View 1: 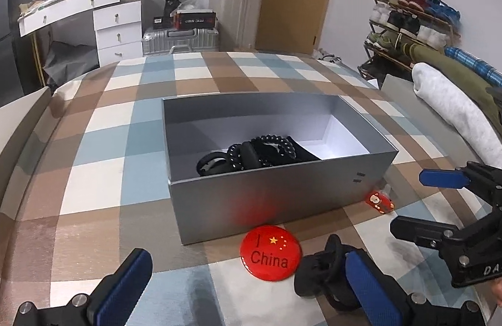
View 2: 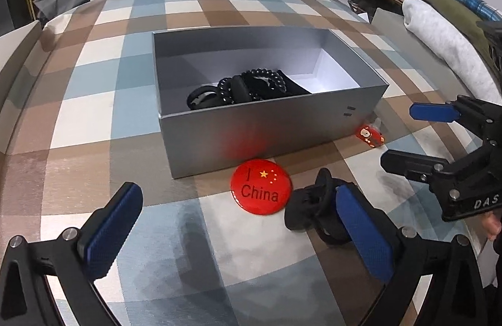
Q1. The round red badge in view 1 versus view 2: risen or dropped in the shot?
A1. dropped

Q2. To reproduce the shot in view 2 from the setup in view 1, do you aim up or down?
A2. down

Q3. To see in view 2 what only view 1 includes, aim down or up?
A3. up

